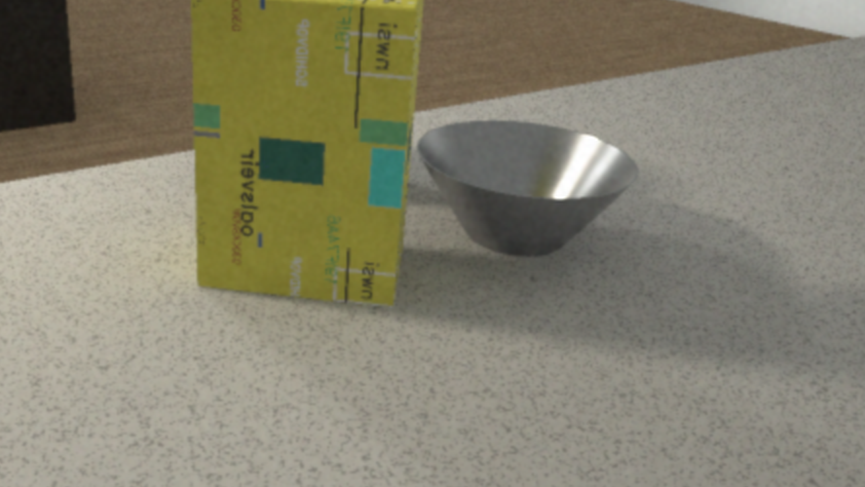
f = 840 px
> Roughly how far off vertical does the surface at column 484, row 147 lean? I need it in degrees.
33 deg.
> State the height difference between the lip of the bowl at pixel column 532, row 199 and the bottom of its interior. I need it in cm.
3.8 cm.
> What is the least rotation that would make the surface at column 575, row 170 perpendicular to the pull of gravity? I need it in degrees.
56 deg.
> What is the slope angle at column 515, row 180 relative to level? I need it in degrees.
56 deg.
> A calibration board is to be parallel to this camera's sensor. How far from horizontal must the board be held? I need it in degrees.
64 deg.
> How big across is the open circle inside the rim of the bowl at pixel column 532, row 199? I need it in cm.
10.1 cm.
